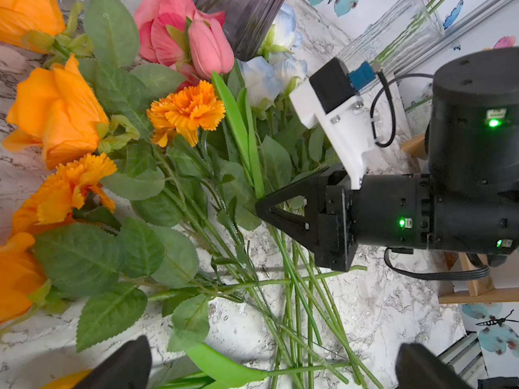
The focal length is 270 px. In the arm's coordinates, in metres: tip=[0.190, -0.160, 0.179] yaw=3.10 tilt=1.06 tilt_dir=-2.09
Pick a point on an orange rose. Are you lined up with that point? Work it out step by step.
Orange rose: pixel (56, 113)
Where the gripper would land if lowered vertically: (139, 340)
Error right in the image: about -0.091 m
Error up in the image: about 0.133 m
Image right, in the arm's axes = (cos(yaw), sin(yaw)) = (cos(3.10), sin(3.10)) = (-0.999, 0.042)
Image up, in the arm's axes = (-sin(yaw), cos(yaw)) = (-0.042, -0.999)
Move = error right * image right + error up * image up = -0.091 * (-0.999, 0.042) + 0.133 * (-0.042, -0.999) = (0.085, -0.137) m
Goal = tip + move = (0.190, -0.160) + (0.085, -0.137) = (0.275, -0.297) m
Distance to move = sqrt(0.085^2 + (-0.137)^2) = 0.161 m
Lined up (within 0.02 m)? 0.161 >= 0.02, so no
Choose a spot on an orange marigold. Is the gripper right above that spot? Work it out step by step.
Orange marigold: pixel (191, 108)
Where the gripper would land if lowered vertically: (139, 340)
Error right in the image: about -0.012 m, after correcting for the viewing angle (in raw pixels, the point is right of the landing spot)
Error up in the image: about 0.162 m
Image right, in the arm's axes = (cos(yaw), sin(yaw)) = (cos(3.10), sin(3.10)) = (-0.999, 0.042)
Image up, in the arm's axes = (-sin(yaw), cos(yaw)) = (-0.042, -0.999)
Move = error right * image right + error up * image up = -0.012 * (-0.999, 0.042) + 0.162 * (-0.042, -0.999) = (0.005, -0.162) m
Goal = tip + move = (0.190, -0.160) + (0.005, -0.162) = (0.195, -0.322) m
Distance to move = sqrt(0.005^2 + (-0.162)^2) = 0.162 m
Lined up (within 0.02 m)? 0.162 >= 0.02, so no
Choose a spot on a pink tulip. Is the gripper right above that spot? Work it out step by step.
Pink tulip: pixel (209, 47)
Where the gripper would land if lowered vertically: (139, 340)
Error right in the image: about -0.010 m, after correcting for the viewing angle (in raw pixels, the point is right of the landing spot)
Error up in the image: about 0.208 m
Image right, in the arm's axes = (cos(yaw), sin(yaw)) = (cos(3.10), sin(3.10)) = (-0.999, 0.042)
Image up, in the arm's axes = (-sin(yaw), cos(yaw)) = (-0.042, -0.999)
Move = error right * image right + error up * image up = -0.010 * (-0.999, 0.042) + 0.208 * (-0.042, -0.999) = (0.001, -0.208) m
Goal = tip + move = (0.190, -0.160) + (0.001, -0.208) = (0.191, -0.368) m
Distance to move = sqrt(0.001^2 + (-0.208)^2) = 0.208 m
Lined up (within 0.02 m)? 0.208 >= 0.02, so no
